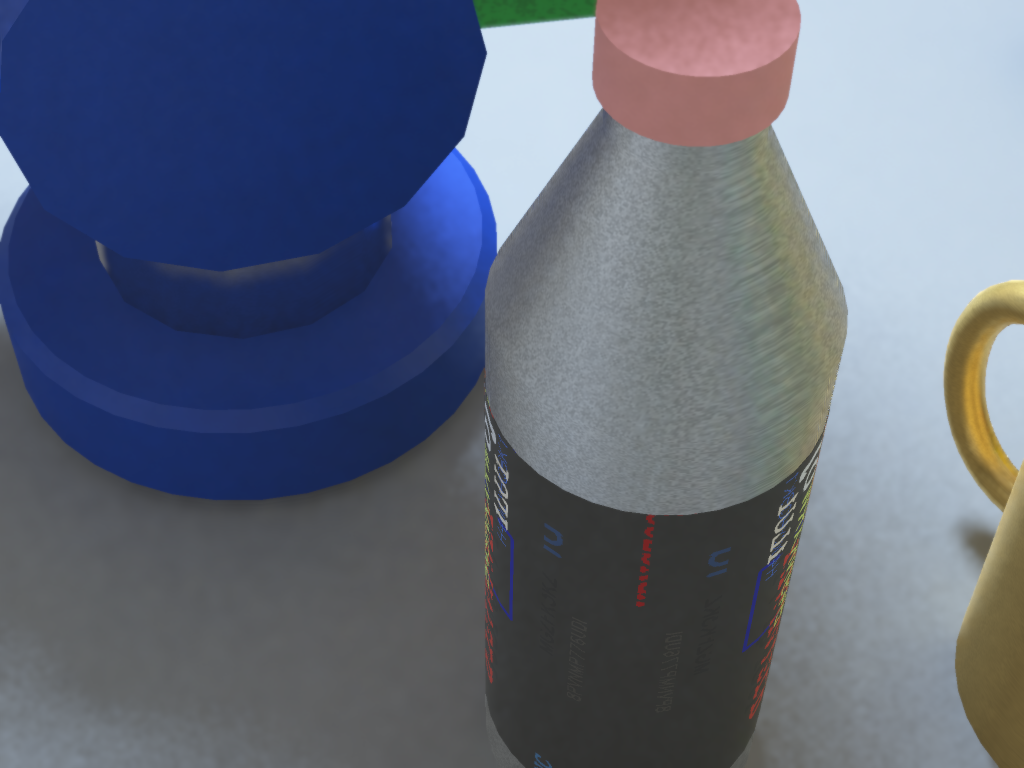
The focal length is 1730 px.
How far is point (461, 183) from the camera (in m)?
0.474
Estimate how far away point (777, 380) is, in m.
0.280
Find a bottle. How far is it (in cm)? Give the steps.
Location: (655, 402)
Endpoints: (485, 383), (834, 383)
Apparent size = 834 - 485 = 349 px
Physical size ≈ 6.0 cm
Depth = focal length * physical size / apparent size = 1730 * 6.0 / 349 = 29.7 cm
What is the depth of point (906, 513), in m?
0.446
